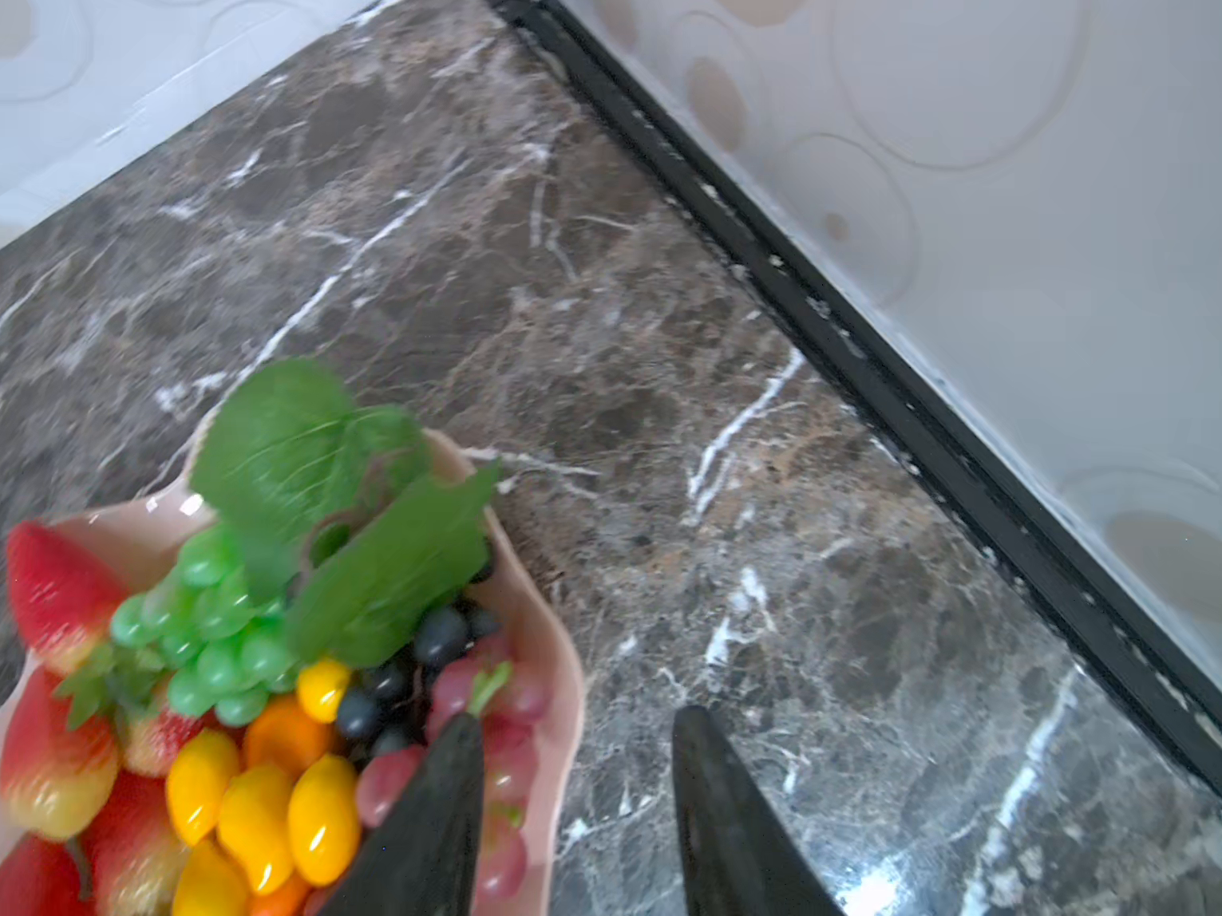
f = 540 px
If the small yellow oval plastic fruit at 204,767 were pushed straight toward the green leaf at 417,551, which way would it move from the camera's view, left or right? right
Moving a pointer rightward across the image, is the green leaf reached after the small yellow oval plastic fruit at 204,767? yes
